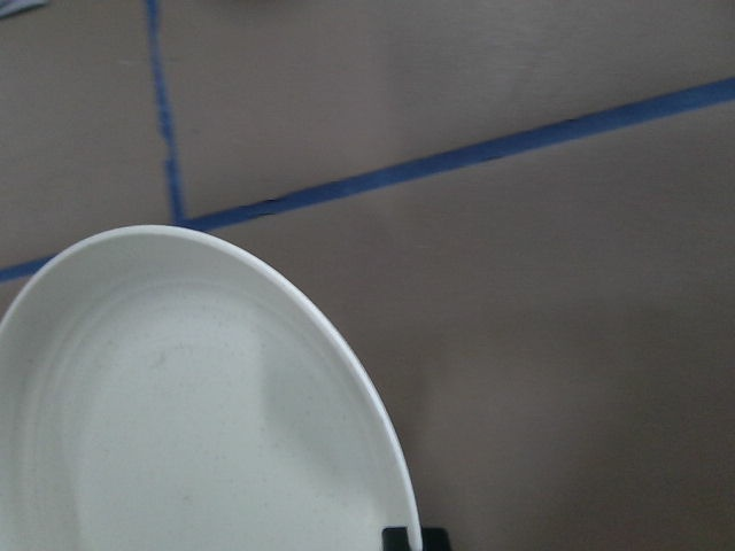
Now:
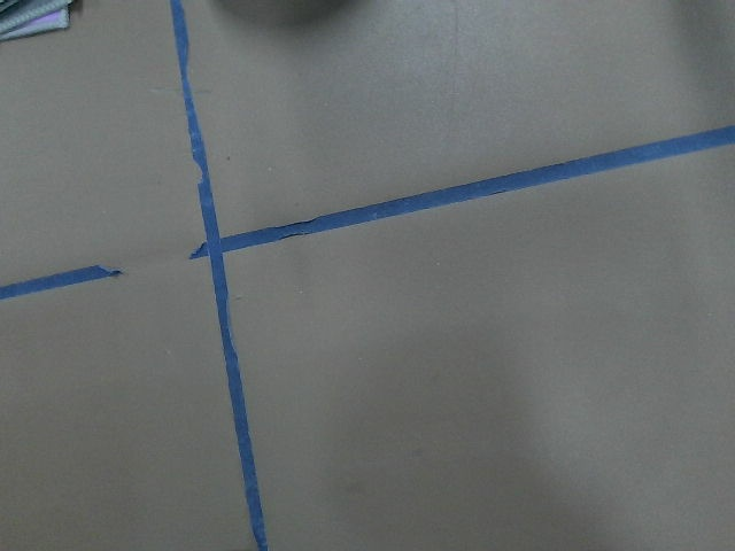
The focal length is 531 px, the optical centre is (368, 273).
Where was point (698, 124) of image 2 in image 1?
out of view
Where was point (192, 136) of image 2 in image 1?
[158, 108]
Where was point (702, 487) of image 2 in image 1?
out of view
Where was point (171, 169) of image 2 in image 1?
[138, 145]
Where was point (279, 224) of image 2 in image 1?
[245, 202]
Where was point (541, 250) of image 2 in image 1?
[546, 228]
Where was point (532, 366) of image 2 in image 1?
[534, 373]
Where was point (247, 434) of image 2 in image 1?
hidden
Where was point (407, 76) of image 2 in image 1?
[388, 26]
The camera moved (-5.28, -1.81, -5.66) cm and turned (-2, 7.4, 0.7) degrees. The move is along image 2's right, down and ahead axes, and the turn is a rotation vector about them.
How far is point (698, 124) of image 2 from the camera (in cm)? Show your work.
In image 1: out of view, so can't triangulate
Depth by eye ≈ 30.6 cm
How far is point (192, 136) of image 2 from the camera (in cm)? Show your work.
In image 1: (158, 108)
Lens distortion: small
Without the rotation = (158, 108) rotated by (2, -7.4, -0.7) degrees = (68, 79)
Shift in x = 68 - 192 = -124 px
Pixels from centre = 68 - 368 = -300 px
Depth = (focal length · move right - pixels from centre · move ahead) / shift = (531 · (-5.28) - (-300) · (-5.66)) / (-124) = (-2803.68 - 1698) / (-124) = -4501.68 / (-124) = 36.3 cm
